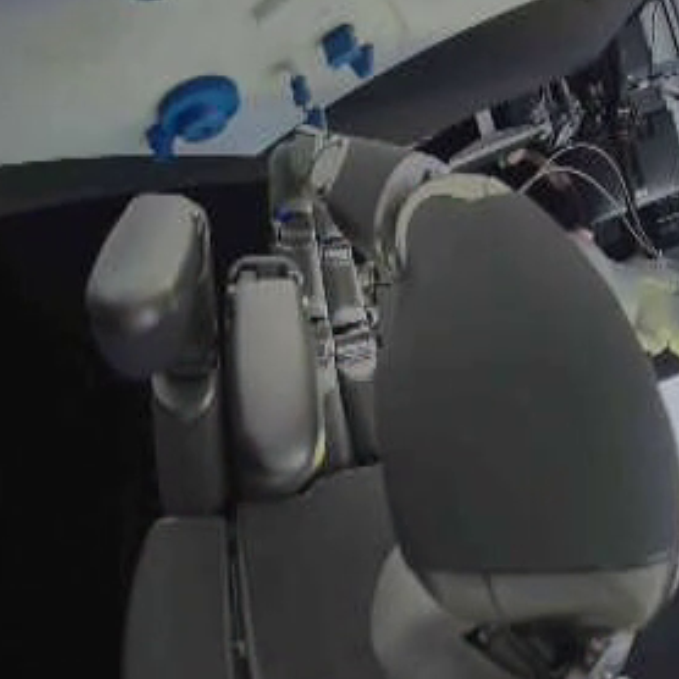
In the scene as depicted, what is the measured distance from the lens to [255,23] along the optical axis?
0.511 feet

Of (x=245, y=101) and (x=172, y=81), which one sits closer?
(x=172, y=81)

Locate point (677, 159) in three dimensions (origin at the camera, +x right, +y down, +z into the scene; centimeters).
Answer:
(146.2, -57.7, 82.3)

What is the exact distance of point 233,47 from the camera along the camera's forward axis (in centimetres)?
17.1

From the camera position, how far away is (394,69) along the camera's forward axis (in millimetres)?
292

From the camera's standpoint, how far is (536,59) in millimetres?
354

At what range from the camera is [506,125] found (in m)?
1.344

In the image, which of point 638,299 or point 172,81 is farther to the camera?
point 638,299

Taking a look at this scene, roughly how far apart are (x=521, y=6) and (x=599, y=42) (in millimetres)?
297

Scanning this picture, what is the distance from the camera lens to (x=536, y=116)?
1203mm

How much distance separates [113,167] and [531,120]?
166.1cm

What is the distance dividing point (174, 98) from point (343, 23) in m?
0.123

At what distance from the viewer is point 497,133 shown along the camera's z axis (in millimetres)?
1360

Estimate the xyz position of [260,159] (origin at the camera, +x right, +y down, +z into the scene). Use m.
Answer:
(-0.116, -0.193, 0.424)

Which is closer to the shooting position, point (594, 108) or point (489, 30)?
point (489, 30)

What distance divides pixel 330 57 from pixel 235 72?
71mm

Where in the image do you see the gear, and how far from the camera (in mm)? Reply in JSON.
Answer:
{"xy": [194, 116], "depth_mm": 207}

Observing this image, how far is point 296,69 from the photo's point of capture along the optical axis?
0.224 m
